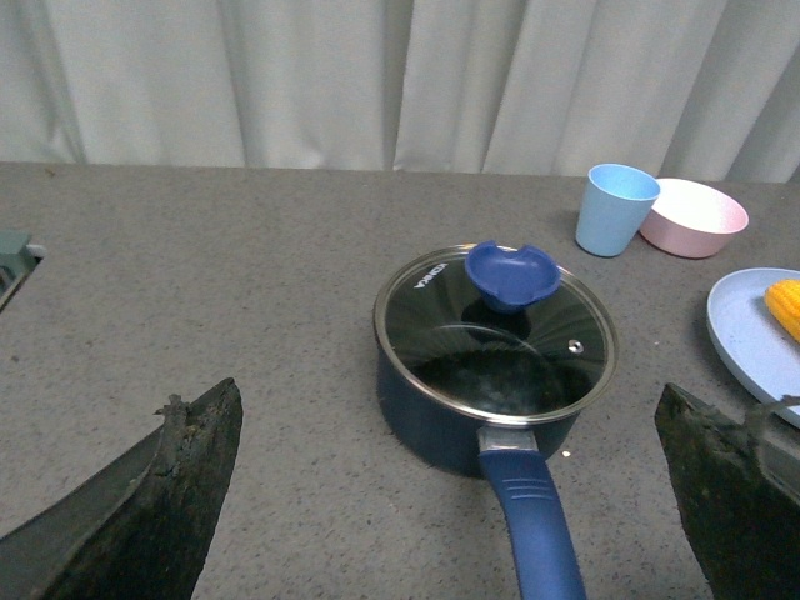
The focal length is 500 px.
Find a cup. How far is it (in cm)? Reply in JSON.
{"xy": [615, 224], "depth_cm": 53.2}
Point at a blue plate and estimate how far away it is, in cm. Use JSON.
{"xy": [756, 349], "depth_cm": 46.1}
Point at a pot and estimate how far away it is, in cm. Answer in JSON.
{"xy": [448, 406], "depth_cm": 29.6}
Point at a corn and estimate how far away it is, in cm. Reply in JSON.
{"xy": [781, 296], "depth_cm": 47.0}
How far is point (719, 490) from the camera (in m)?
0.082
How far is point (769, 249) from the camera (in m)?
0.612
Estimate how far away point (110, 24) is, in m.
0.538
